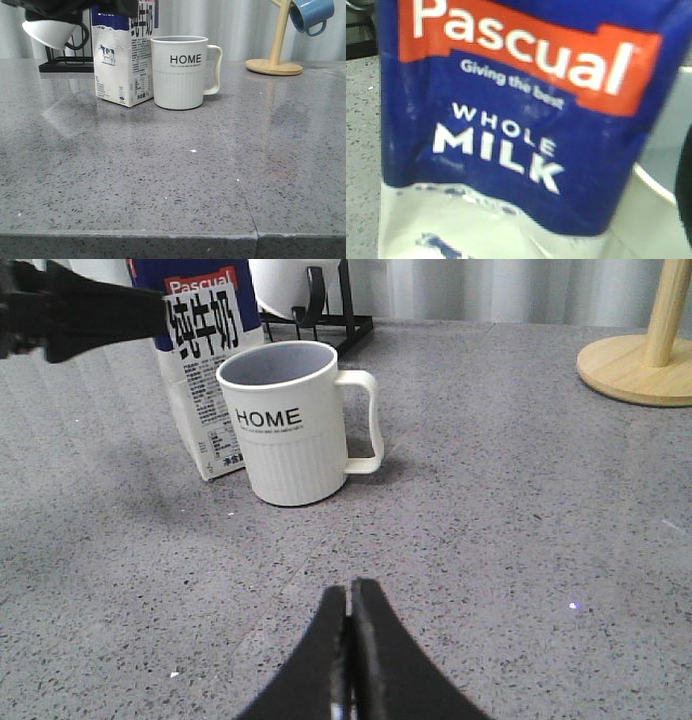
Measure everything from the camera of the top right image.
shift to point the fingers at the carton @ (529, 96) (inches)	0.2 right and 1.2 up
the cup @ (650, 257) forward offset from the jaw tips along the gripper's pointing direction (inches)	2.2
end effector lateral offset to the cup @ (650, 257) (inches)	2.2 right
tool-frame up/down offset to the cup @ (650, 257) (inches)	2.5 down
